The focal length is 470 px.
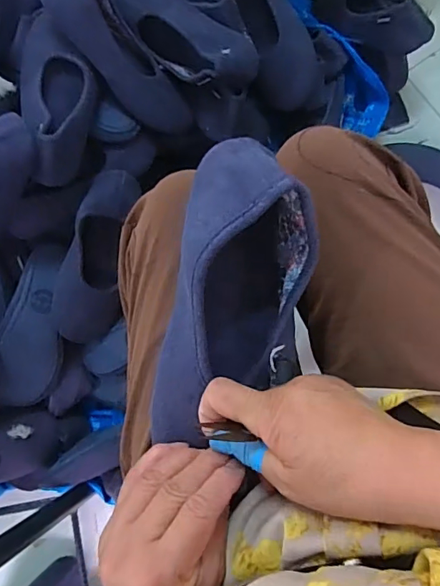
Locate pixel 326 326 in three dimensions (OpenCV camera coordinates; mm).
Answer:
(88, 27, 383)

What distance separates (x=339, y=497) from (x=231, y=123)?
571 millimetres

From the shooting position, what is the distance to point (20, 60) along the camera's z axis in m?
0.650

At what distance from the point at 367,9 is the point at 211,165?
25.80 inches

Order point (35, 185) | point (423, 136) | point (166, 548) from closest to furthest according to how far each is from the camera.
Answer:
point (166, 548)
point (35, 185)
point (423, 136)

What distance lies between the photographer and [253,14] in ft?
2.365

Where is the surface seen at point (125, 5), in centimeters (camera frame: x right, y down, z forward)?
(-12.7, -38.7, 63.6)

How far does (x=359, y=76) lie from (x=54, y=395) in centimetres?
73.2

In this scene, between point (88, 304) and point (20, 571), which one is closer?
point (88, 304)

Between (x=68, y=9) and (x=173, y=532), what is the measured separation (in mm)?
623

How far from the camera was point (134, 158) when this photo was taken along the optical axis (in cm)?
71.7

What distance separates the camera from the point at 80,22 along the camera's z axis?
0.612m

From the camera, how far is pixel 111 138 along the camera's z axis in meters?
0.667

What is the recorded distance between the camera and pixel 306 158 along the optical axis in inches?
14.79

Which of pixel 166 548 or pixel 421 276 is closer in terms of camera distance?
pixel 166 548

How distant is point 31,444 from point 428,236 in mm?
664

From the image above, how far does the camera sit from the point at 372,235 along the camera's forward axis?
35.1cm

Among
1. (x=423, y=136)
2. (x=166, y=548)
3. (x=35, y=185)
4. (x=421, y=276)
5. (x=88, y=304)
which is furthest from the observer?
(x=423, y=136)

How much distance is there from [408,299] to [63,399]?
60.6 cm

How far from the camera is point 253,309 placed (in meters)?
0.343

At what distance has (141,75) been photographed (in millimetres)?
670

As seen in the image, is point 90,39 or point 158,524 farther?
point 90,39

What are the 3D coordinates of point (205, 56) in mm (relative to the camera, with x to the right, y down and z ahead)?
(-19, -320, 637)
